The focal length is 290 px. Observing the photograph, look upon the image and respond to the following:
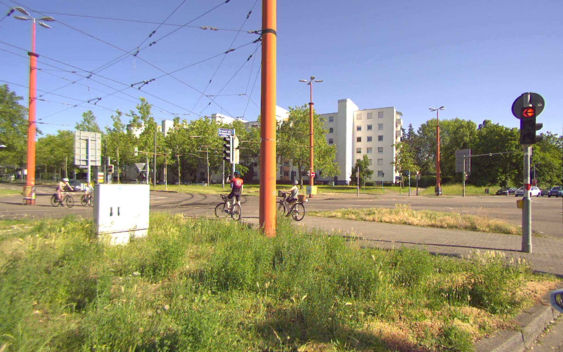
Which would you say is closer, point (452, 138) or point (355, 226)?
point (355, 226)

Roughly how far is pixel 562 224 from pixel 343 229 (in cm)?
837

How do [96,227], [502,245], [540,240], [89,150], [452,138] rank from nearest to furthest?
1. [96,227]
2. [502,245]
3. [540,240]
4. [89,150]
5. [452,138]

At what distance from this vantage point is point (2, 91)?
53.9 m

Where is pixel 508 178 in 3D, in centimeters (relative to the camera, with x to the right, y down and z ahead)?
(4750, 5, 6089)

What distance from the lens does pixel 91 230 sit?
6414mm

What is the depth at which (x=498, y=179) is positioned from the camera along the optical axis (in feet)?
197

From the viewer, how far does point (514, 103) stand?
22.6 ft

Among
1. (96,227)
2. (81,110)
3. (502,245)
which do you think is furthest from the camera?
(81,110)

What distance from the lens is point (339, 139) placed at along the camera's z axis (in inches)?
2797

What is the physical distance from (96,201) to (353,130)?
71842 mm

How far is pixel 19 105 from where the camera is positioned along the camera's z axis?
5663 centimetres

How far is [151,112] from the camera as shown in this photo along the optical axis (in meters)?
46.9

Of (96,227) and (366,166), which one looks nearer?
(96,227)

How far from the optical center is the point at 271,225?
759 centimetres

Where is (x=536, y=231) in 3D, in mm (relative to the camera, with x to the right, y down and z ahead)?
(7664, 1547, 8758)

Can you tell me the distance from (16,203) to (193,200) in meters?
11.5

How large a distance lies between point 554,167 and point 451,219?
7240 centimetres

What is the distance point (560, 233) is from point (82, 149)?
3563cm

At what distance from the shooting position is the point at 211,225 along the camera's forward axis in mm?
7455

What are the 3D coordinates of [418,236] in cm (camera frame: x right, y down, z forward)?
(378, 156, 808)

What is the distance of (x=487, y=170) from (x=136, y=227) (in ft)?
222

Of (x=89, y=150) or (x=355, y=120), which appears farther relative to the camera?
(x=355, y=120)
